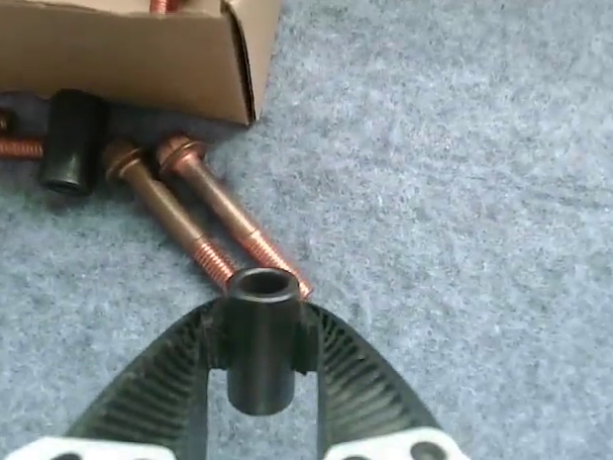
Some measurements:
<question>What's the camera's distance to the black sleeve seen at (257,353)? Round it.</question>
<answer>4 in</answer>
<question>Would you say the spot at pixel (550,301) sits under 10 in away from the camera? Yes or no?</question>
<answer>Yes</answer>
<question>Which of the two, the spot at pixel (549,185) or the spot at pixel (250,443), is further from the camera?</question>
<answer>The spot at pixel (549,185)</answer>
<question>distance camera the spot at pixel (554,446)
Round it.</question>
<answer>6 in</answer>
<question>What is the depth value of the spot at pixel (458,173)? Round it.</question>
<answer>7 in</answer>
